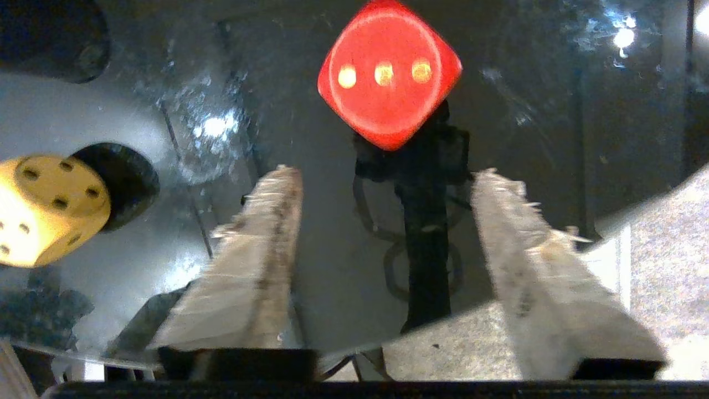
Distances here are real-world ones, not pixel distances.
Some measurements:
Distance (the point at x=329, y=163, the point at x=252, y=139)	48 millimetres
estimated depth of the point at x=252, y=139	212 millimetres
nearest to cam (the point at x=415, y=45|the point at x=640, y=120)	the point at x=415, y=45
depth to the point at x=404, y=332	231 millimetres
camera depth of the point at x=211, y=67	204 millimetres
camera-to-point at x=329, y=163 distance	208 millimetres
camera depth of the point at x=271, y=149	211 millimetres
